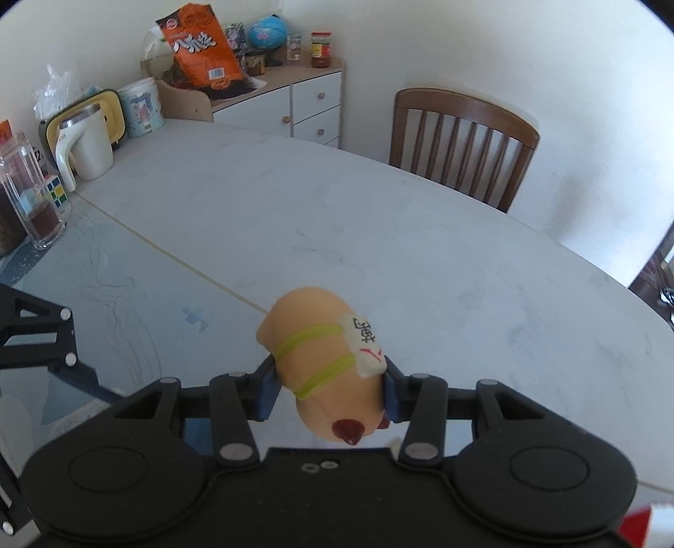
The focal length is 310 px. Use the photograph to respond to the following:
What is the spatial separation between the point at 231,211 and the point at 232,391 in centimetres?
31.7

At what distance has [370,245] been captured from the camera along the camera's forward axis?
328 millimetres

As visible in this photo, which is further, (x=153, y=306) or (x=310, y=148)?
(x=310, y=148)

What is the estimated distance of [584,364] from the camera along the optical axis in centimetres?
23.5

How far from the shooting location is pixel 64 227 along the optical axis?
345mm

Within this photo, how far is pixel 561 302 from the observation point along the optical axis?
285 mm

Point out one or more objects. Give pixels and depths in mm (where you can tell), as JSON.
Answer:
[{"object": "wooden chair", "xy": [461, 143], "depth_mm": 864}, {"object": "white jug", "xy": [84, 148], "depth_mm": 384}, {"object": "table", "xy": [379, 236], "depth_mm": 338}, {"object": "small puzzle cube", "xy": [55, 194]}, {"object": "clear canister", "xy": [32, 202]}, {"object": "squishy toy", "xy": [327, 363], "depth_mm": 108}]

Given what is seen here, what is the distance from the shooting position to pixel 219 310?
0.884 feet

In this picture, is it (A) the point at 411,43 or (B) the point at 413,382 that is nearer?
(B) the point at 413,382

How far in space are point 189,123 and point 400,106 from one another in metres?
0.59

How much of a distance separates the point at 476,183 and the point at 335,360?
1009mm

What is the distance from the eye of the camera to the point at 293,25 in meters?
0.86

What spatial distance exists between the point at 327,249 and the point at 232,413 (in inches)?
10.26

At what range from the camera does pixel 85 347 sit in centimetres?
23.1

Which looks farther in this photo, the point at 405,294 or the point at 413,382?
the point at 405,294

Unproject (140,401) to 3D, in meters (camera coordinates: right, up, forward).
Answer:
(-0.054, -0.032, 0.073)

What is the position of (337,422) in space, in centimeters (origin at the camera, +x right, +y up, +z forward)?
(0.3, -4.8, 10.6)

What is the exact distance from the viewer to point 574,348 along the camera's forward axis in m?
0.25
